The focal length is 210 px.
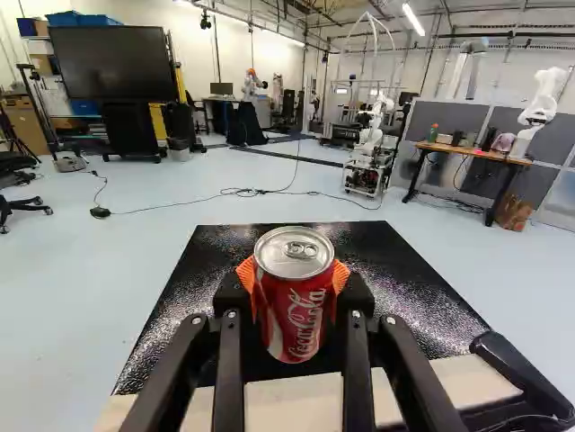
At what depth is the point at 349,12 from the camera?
6264 mm

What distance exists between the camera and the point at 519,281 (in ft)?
5.26

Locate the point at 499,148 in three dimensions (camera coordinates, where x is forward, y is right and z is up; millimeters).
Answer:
(2476, 2370, 902)

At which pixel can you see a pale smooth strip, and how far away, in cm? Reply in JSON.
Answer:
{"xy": [279, 406], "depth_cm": 20.9}

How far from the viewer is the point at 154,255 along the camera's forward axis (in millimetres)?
1601

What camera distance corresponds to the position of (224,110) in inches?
237.11

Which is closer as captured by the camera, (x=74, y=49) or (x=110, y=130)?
(x=74, y=49)

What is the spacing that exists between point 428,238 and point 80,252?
291.6 cm

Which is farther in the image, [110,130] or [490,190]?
[110,130]

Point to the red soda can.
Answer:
[300,315]

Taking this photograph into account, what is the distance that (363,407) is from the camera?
3.25 inches

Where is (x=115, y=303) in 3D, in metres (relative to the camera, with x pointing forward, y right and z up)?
(1.205, -1.034, -0.441)

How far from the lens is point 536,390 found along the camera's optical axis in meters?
0.22

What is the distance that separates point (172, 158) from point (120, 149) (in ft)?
2.49

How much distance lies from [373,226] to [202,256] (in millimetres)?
390

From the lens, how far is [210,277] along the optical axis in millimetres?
357

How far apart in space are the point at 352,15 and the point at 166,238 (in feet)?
27.14

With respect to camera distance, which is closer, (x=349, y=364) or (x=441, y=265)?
(x=349, y=364)

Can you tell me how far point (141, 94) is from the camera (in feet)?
9.56
